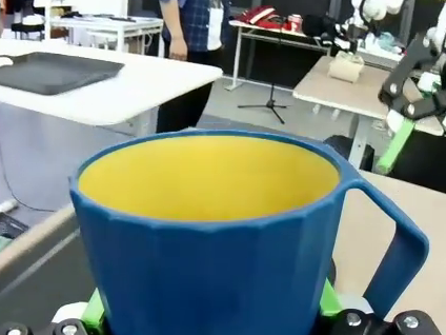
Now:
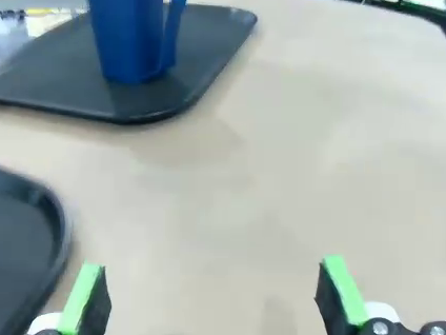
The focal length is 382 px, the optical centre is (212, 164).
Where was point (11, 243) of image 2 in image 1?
out of view
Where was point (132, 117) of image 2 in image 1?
out of view
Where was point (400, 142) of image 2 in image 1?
out of view
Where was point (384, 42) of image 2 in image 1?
out of view
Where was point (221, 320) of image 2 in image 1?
out of view
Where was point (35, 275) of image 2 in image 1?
out of view
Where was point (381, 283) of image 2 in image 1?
out of view
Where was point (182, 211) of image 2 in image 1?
out of view
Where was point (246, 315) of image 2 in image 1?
out of view
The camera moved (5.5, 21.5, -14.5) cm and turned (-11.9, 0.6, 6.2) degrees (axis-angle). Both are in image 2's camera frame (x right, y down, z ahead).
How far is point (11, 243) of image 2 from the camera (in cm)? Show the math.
Same point in image 1: out of view, so can't triangulate
Depth by eye ~ 19.7 cm
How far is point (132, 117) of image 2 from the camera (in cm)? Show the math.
Same point in image 1: out of view, so can't triangulate
Depth by eye ~ 29.8 cm
